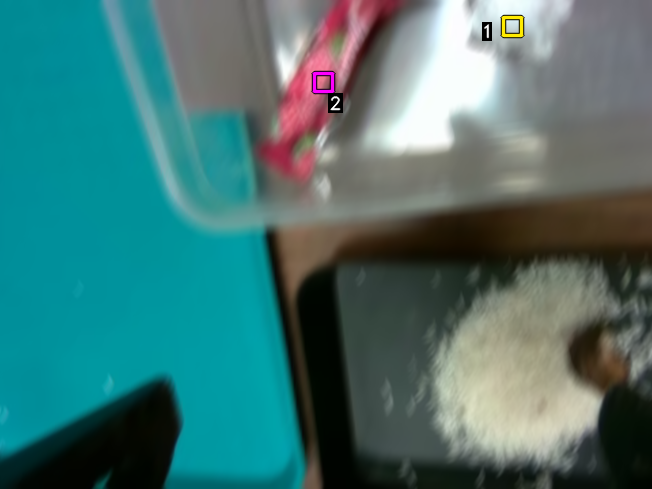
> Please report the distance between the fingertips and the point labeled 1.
approximately 16.4cm
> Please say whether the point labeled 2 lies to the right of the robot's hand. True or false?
false
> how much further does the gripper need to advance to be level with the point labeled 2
approximately 13.2cm
